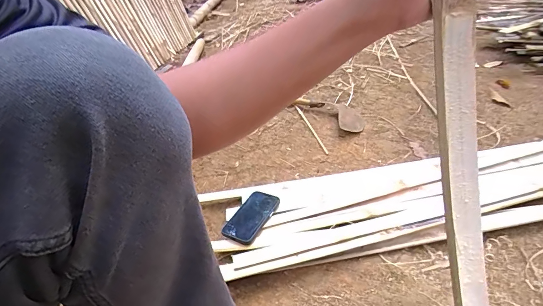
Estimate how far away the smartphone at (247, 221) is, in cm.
75.0
